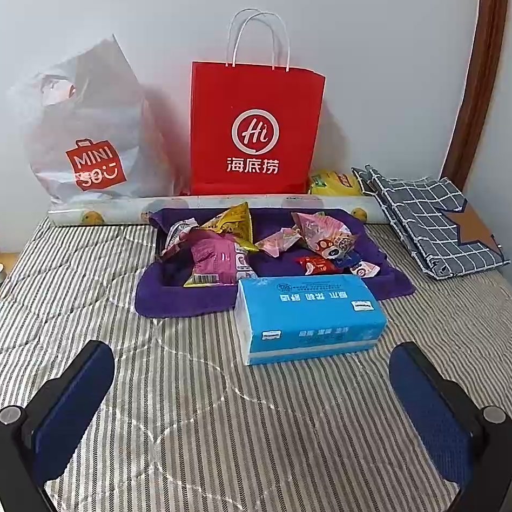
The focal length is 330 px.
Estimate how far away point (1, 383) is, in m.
0.268
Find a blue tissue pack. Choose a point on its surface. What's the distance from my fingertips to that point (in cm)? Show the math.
Where the fingertips would meet: at (250, 336), depth ≈ 13.1 cm
Blue tissue pack: at (285, 318), depth ≈ 32.7 cm
Ahead = object depth − fingertip depth = 32.7 − 13.1 = 19.6 cm
Right of the fingertips ≈ 3.5 cm
Down from the fingertips ≈ 3.4 cm
Straight-line distance = √(ahead² + right² + down²) = √(19.6² + 3.5² + 3.4²) = 20.2 cm
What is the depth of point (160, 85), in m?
0.570
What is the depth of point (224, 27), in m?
0.521
